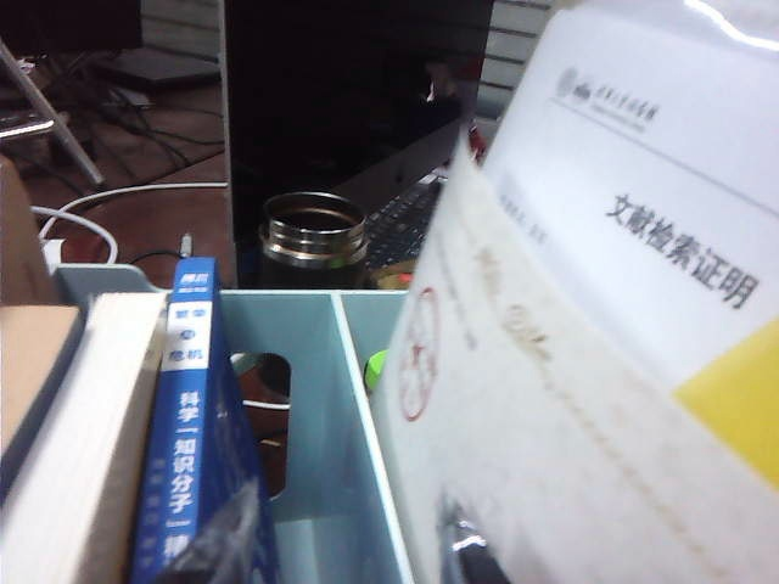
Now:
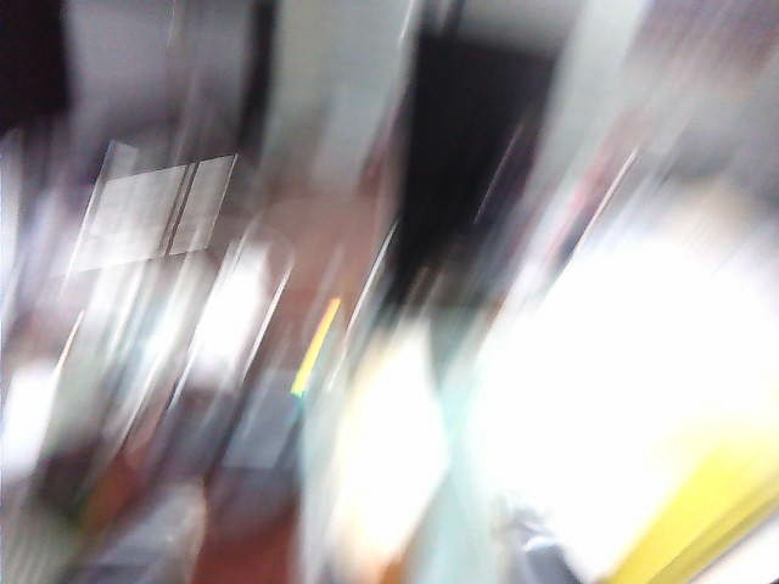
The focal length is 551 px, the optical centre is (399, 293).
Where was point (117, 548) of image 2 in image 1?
on the gripper
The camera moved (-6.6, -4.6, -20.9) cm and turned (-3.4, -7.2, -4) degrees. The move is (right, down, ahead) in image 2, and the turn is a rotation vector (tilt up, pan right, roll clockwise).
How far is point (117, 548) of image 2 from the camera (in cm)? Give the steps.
Match in image 1: it moves with the camera, so can't triangulate
Estimated depth ≈ 8.1 cm
